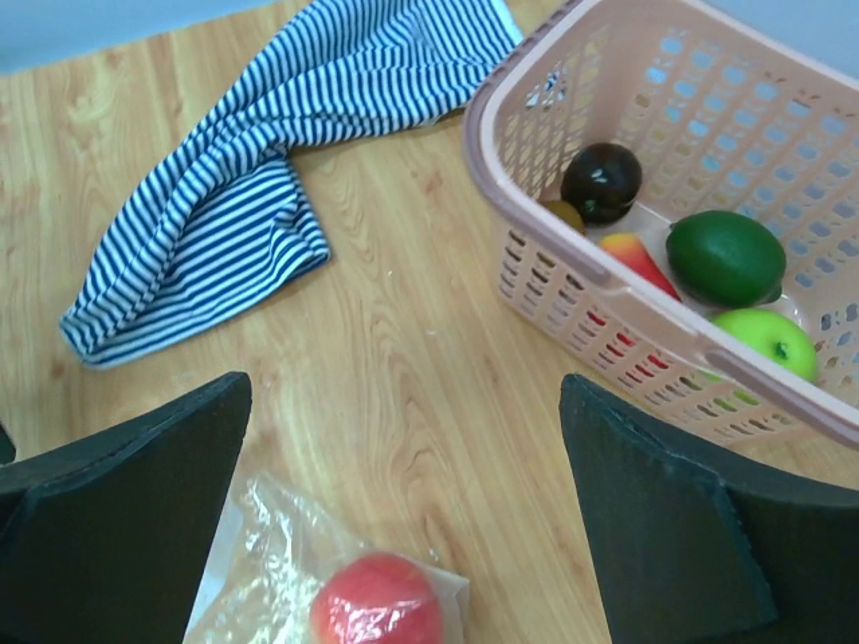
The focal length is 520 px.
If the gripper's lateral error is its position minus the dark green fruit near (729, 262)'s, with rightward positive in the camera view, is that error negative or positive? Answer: negative
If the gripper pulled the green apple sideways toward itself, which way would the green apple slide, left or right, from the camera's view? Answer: left
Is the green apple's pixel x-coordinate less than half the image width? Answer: no
